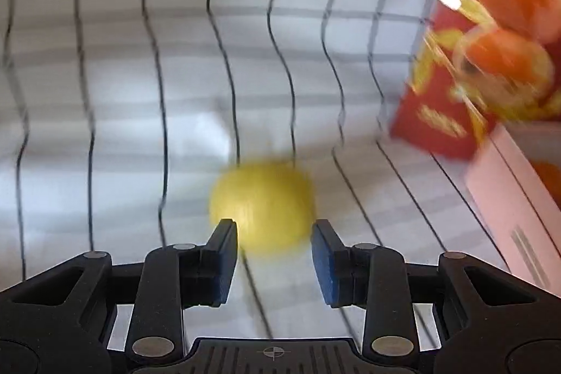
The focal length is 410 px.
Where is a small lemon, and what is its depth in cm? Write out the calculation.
Location: (266, 197)
Edges: (209, 211), (314, 204)
Apparent span = √((314 - 209)² + (211 - 204)²) = 105 px
Actual span ≈ 6.0 cm
Distance from the camera = focal length · actual span / apparent span = 410 · 6.0 / 105 = 23.4 cm
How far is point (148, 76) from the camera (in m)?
0.237
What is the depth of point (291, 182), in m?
0.229
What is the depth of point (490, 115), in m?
0.297
